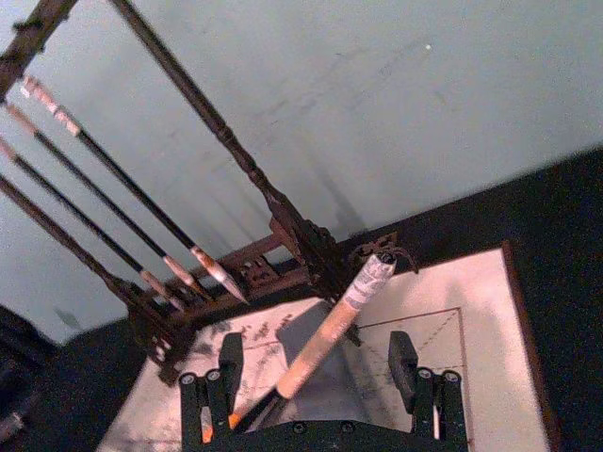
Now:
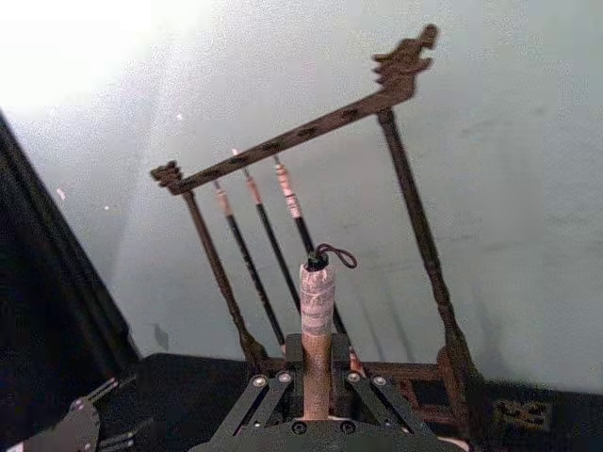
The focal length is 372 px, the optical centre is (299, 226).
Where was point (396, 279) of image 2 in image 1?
[240, 171]
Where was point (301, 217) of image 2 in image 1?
[82, 131]
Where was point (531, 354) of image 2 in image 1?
[374, 196]
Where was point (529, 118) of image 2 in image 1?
out of view
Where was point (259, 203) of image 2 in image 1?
[36, 132]
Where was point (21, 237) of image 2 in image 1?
out of view
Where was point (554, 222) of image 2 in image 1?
[343, 60]
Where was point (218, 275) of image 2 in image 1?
[49, 229]
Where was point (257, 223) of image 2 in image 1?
[91, 165]
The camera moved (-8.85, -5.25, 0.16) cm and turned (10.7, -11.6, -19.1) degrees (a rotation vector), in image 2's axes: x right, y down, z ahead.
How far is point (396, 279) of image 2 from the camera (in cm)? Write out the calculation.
Match in image 1: (240, 171)
Lens distortion: small
Without the rotation = (240, 171) rotated by (-10.7, 11.6, 19.1) degrees = (324, 236)
Disparity in x = 324 - 396 = -72 px
Pixels from centre = 324 - 299 = 25 px
Depth = (focal length · move right - pixels from centre · move ahead) / disparity = (372 · (-8.85) - 25 · 0.16) / (-72) = (-3292.2 - 4) / (-72) = -3296.2 / (-72) = 45.8 cm
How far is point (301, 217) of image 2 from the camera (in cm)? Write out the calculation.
Match in image 1: (82, 131)
Lens distortion: small
Without the rotation = (82, 131) rotated by (-10.7, 11.6, 19.1) degrees = (205, 160)
Disparity in x = 205 - 301 = -96 px
Pixels from centre = 205 - 299 = -94 px
Depth = (focal length · move right - pixels from centre · move ahead) / disparity = (372 · (-8.85) - (-94) · 0.16) / (-96) = (-3292.2 - (-15.04)) / (-96) = -3277.16 / (-96) = 34.1 cm
